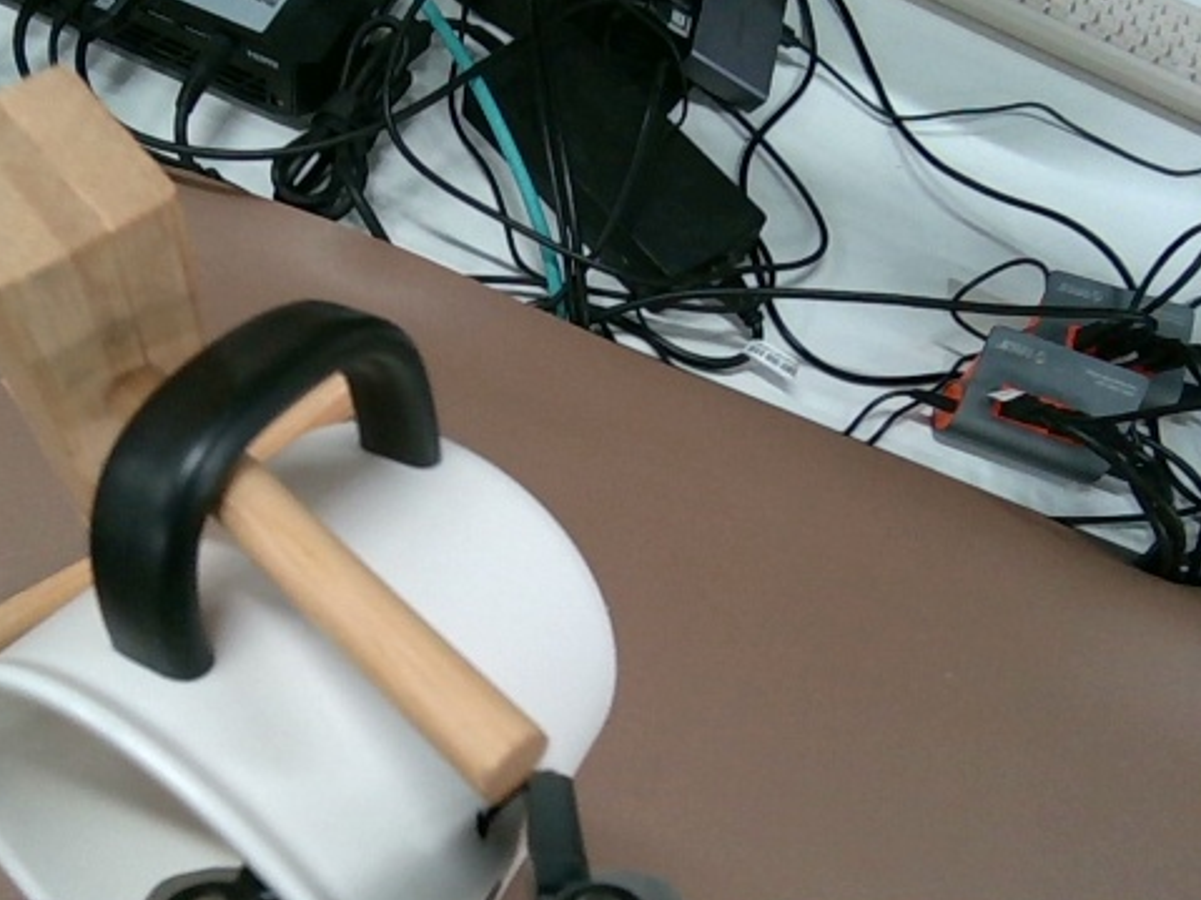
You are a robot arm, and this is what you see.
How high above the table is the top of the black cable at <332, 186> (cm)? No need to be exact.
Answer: 6 centimetres
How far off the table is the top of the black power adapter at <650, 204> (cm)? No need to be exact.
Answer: 7 centimetres
